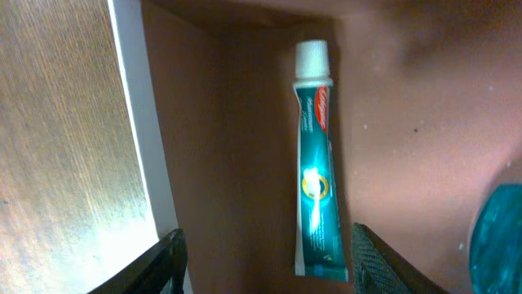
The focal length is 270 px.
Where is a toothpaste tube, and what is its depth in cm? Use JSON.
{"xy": [320, 256], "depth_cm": 16.5}
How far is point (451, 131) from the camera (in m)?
0.153
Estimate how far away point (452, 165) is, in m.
0.157
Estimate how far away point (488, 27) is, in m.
0.140
